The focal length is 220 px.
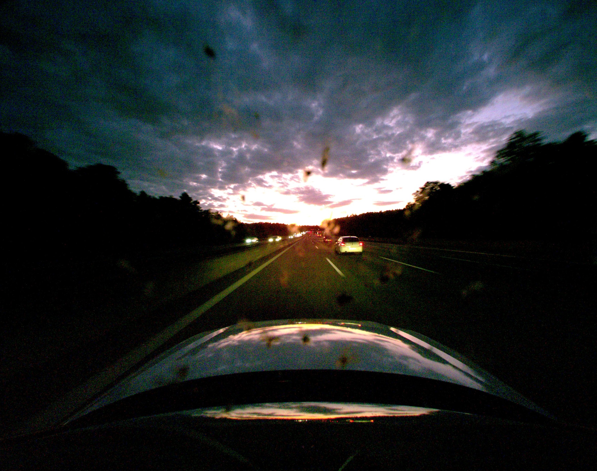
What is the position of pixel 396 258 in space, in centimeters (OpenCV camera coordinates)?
(554, 142, 1312)

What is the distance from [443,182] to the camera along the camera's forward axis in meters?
57.6

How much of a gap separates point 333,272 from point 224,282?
4043 mm

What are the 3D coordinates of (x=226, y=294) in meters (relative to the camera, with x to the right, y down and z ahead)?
(-1.96, 1.54, 5.75)

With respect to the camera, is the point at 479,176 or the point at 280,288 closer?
the point at 280,288

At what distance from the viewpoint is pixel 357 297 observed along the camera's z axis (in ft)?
17.4

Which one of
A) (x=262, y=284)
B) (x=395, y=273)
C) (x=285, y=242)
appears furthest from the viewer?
(x=285, y=242)

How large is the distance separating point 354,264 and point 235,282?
6.09 metres

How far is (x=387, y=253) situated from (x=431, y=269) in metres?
7.53

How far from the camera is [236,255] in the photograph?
11.0m

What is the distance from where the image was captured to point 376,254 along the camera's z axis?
1584 cm

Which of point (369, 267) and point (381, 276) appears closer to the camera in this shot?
point (381, 276)

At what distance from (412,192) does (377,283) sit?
66.1 metres

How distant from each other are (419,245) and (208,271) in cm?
2419

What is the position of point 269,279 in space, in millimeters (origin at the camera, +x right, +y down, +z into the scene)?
(-1150, 1535, 7693)

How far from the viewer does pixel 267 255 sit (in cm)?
1694

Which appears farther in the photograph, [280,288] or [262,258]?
[262,258]

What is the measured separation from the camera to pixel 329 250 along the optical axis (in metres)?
21.0

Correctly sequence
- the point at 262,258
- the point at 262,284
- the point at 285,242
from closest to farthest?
the point at 262,284 < the point at 262,258 < the point at 285,242

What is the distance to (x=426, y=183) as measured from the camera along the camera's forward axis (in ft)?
207

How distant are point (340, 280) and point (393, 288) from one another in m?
1.68

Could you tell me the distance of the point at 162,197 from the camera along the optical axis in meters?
75.4

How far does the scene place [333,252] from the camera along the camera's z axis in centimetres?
1885
